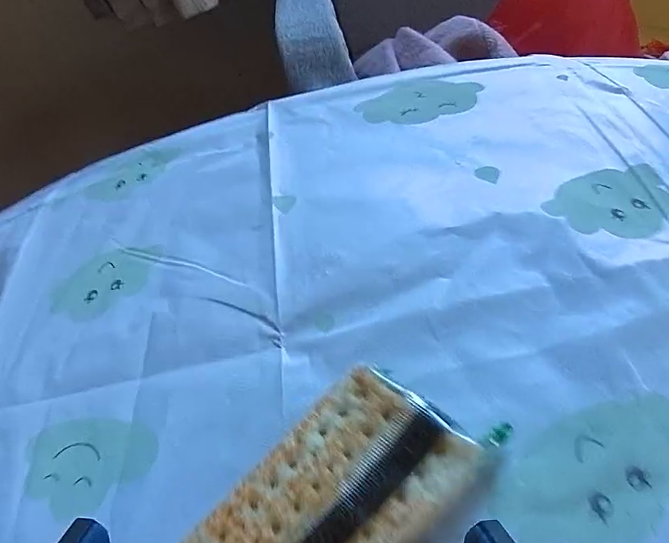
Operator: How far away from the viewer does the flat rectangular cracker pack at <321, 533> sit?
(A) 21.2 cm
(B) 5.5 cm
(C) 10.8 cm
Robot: (C) 10.8 cm
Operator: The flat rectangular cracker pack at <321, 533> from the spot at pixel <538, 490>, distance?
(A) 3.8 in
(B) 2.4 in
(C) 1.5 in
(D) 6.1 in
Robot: (B) 2.4 in
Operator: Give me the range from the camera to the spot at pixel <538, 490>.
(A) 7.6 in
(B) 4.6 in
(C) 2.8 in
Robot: (B) 4.6 in
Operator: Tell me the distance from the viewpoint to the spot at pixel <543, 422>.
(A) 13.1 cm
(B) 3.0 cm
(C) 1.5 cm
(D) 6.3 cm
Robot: (A) 13.1 cm
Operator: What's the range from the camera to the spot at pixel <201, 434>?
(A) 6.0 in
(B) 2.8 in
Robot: (A) 6.0 in
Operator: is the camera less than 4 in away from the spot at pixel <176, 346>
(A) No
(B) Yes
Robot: (A) No
